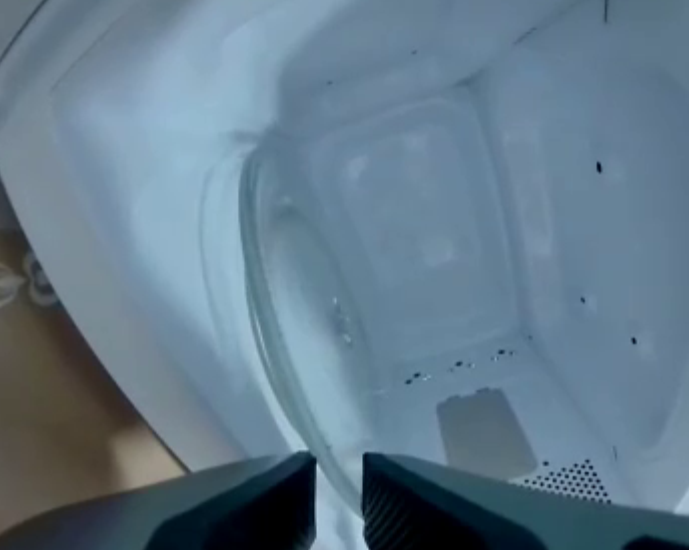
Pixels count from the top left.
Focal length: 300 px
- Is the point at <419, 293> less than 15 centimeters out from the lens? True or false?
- false
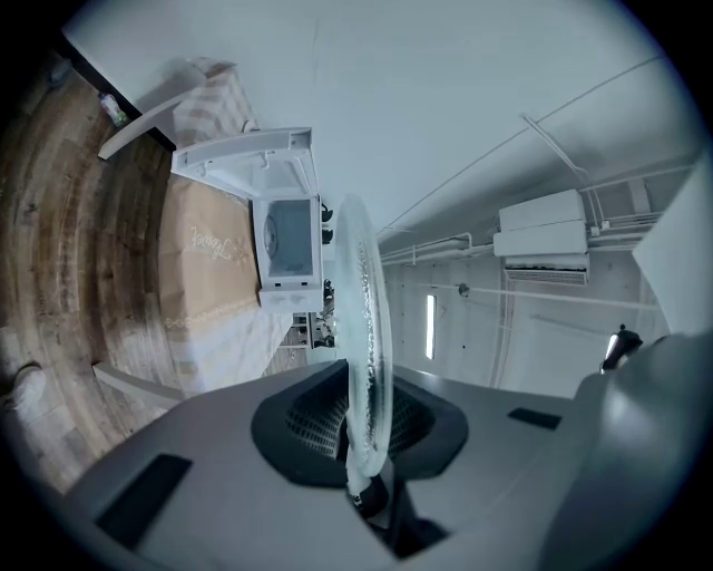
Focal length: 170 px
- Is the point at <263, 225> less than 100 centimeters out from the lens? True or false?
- true
